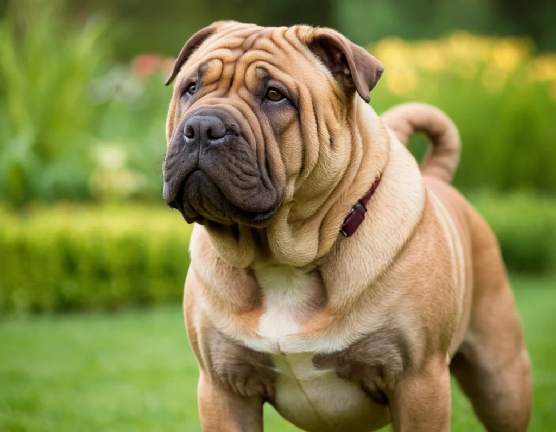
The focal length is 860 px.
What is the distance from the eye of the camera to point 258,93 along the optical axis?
2748 mm

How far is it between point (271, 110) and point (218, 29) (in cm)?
58

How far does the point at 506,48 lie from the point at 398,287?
28.9 ft

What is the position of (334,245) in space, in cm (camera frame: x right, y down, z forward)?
(19, 10, 293)

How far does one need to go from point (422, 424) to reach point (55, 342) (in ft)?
12.7

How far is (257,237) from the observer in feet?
9.64

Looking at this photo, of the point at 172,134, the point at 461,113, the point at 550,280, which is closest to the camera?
the point at 172,134

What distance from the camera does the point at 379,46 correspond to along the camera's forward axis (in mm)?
11625

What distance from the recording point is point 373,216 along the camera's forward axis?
2.94 meters

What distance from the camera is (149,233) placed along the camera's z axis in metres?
7.02

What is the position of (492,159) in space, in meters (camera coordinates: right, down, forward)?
(2.41, -0.63, 9.67)

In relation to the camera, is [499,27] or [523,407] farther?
[499,27]

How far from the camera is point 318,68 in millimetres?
2861

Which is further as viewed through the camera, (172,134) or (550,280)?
(550,280)

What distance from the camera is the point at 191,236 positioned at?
129 inches

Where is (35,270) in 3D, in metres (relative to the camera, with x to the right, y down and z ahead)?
(-1.92, 0.43, 6.83)

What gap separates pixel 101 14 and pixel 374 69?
1128cm

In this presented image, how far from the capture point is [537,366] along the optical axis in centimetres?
569

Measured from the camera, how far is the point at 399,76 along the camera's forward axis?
10.3 metres

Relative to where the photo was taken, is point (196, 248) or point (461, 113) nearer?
point (196, 248)

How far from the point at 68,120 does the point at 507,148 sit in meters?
4.85

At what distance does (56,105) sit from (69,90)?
22 cm

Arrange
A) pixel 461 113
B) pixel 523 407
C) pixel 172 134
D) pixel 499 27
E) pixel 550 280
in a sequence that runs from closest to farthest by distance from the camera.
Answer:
pixel 172 134, pixel 523 407, pixel 550 280, pixel 461 113, pixel 499 27
